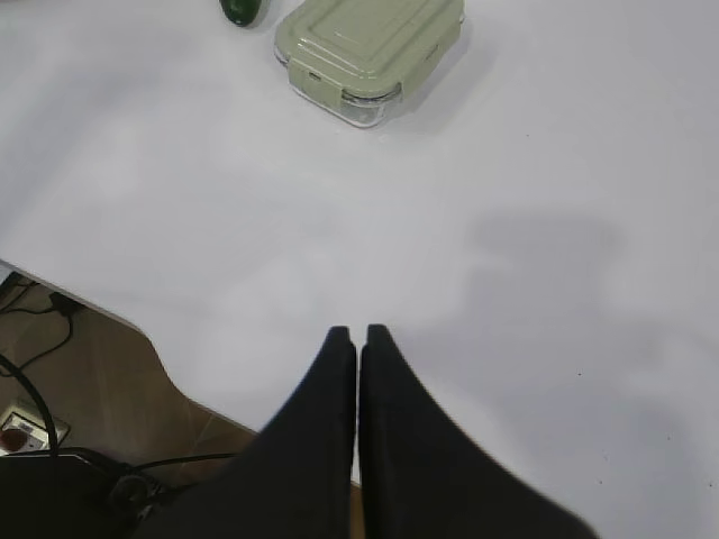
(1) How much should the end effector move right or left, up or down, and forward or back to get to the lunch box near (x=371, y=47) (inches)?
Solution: right 0.6 inches, up 1.6 inches, forward 12.0 inches
